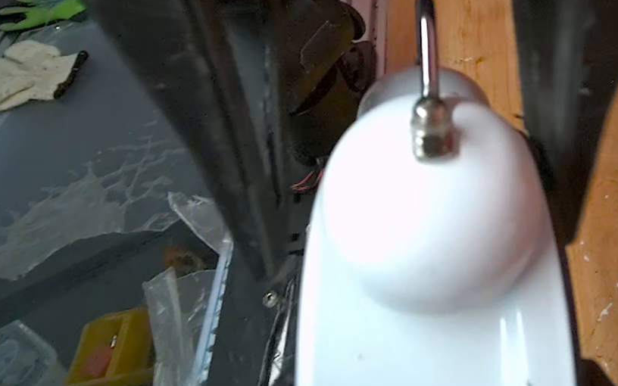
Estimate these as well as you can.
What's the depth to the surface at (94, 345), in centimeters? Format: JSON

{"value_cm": 44.8}

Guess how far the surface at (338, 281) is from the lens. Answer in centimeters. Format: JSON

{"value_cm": 8.5}

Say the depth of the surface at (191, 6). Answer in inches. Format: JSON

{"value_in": 3.6}

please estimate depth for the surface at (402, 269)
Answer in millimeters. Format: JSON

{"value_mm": 76}

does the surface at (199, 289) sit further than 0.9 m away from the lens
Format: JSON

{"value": false}

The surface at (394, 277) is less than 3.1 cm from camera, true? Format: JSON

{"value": false}

